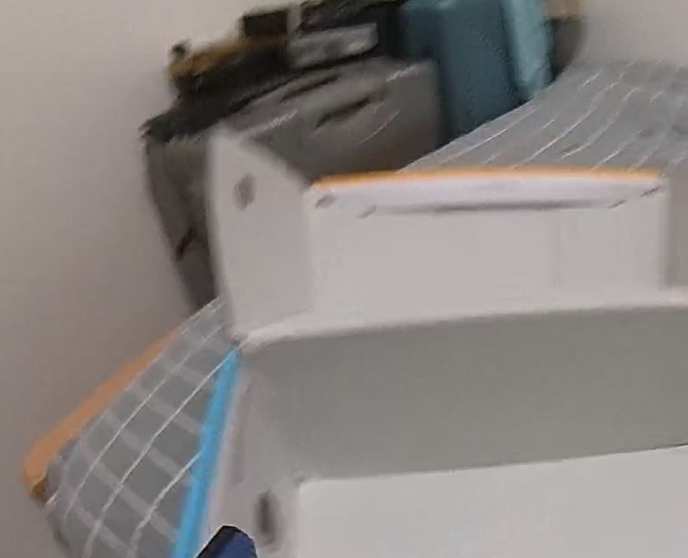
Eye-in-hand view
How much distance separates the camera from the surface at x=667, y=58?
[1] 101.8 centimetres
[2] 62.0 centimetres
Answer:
1
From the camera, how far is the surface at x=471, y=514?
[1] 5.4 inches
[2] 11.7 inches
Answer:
2
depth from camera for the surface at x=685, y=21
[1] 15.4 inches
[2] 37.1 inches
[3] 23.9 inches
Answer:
2
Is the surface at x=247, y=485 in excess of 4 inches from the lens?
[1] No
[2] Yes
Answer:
2
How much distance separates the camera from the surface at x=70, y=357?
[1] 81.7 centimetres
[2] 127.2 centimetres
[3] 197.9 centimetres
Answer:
1
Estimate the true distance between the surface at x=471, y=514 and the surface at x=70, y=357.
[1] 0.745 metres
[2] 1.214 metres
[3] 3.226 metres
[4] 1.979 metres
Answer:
1
